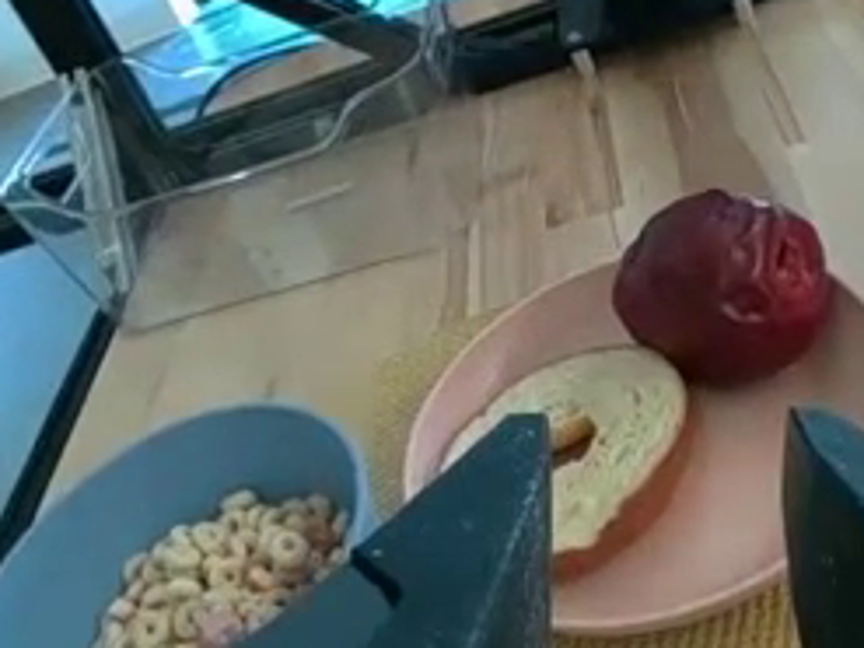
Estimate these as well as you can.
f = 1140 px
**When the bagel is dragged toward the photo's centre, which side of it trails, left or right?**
right

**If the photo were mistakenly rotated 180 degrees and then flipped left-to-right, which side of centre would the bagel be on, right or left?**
right

